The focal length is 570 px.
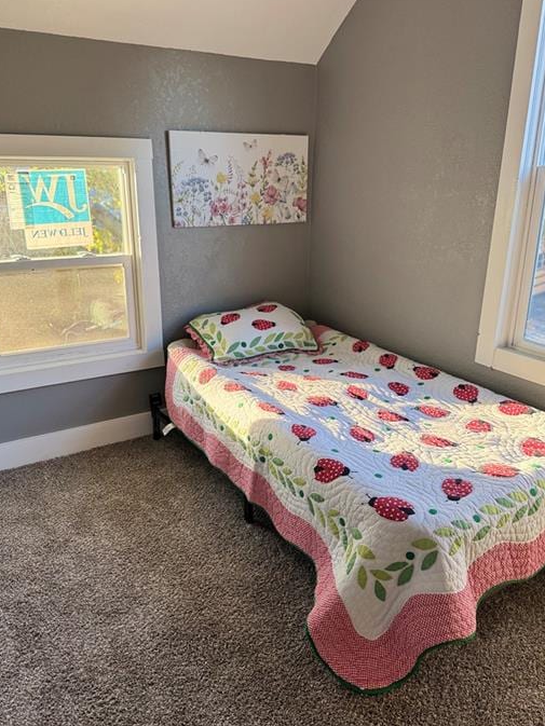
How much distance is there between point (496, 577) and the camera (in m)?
1.70

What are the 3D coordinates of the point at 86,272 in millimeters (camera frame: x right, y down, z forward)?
(-890, -436, 2750)

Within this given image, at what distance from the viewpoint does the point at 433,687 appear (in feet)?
5.34

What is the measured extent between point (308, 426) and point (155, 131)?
1615 millimetres

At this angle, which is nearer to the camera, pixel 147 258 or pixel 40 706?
pixel 40 706

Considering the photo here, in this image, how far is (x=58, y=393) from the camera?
2.77 meters

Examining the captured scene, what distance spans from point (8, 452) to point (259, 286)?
5.06ft

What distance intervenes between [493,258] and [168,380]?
1613mm

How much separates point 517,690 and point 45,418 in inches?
87.7

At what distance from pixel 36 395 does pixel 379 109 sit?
7.03 ft

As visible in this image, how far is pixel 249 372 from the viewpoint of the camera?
2.65 meters

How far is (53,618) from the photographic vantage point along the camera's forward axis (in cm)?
187

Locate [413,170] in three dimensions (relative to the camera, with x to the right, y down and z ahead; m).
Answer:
(0.66, -0.89, 2.62)

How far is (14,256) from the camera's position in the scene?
2.55 m

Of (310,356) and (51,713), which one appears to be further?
(310,356)

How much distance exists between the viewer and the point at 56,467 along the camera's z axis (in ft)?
9.01

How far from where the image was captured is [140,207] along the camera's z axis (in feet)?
8.96

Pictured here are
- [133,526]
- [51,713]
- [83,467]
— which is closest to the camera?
[51,713]

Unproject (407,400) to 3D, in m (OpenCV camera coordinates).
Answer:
(0.57, 0.16, 2.39)

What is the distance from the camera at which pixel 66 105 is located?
2.47m

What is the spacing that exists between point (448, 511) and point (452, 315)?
3.84 feet

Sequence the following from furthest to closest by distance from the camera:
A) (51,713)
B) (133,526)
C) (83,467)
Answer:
(83,467), (133,526), (51,713)
